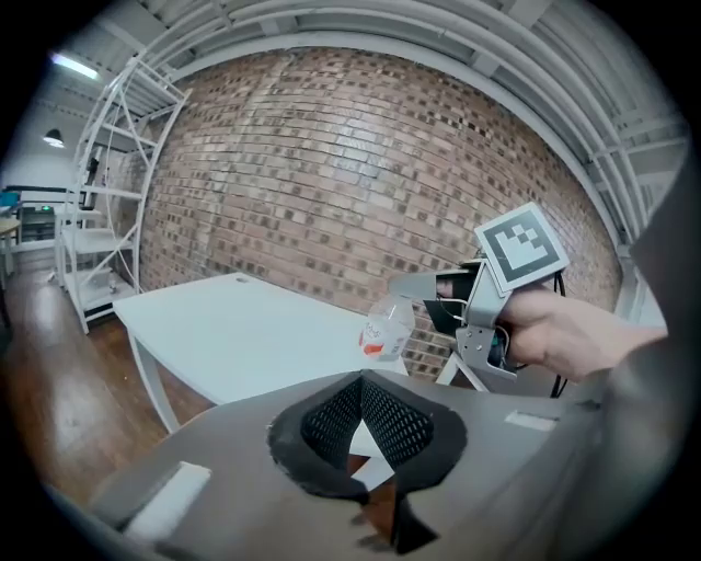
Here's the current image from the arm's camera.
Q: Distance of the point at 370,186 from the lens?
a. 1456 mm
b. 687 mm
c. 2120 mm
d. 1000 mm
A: b
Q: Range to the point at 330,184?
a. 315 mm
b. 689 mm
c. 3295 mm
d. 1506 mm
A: b
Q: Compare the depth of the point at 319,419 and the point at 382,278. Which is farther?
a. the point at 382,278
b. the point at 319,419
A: a
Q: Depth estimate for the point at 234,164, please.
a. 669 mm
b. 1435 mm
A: a
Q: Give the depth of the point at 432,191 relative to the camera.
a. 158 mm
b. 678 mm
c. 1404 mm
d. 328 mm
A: b
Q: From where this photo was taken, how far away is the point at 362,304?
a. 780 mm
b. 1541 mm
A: a
